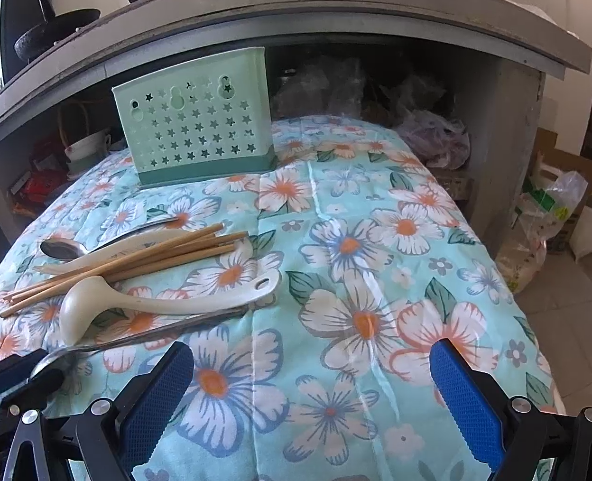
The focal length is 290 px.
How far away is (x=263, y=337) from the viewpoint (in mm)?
146

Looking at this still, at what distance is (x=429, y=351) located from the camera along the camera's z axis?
0.457 feet

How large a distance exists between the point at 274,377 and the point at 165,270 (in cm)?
11.7

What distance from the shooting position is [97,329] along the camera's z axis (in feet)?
0.507

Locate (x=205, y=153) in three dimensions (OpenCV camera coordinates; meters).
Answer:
(-0.104, -0.101, 0.314)

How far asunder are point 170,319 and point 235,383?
5.9 centimetres

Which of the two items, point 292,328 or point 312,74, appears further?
point 312,74

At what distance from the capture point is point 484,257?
0.198m

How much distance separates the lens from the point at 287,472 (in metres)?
0.089

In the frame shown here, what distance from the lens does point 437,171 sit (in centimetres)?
60.1

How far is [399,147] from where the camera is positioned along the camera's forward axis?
0.382m

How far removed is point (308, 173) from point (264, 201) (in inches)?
2.59

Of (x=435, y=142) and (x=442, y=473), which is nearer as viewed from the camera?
(x=442, y=473)

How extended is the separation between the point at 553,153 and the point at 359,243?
0.862 m

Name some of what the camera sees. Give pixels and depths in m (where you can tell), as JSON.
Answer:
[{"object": "mint green utensil holder", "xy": [197, 129], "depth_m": 0.294}, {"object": "white paddle", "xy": [116, 252]}, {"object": "grey counter", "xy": [354, 5]}]

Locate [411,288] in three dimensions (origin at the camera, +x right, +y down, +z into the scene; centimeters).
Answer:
(7.4, 3.0, 17.5)

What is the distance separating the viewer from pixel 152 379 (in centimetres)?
7.9

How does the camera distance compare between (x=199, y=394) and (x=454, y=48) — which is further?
(x=454, y=48)
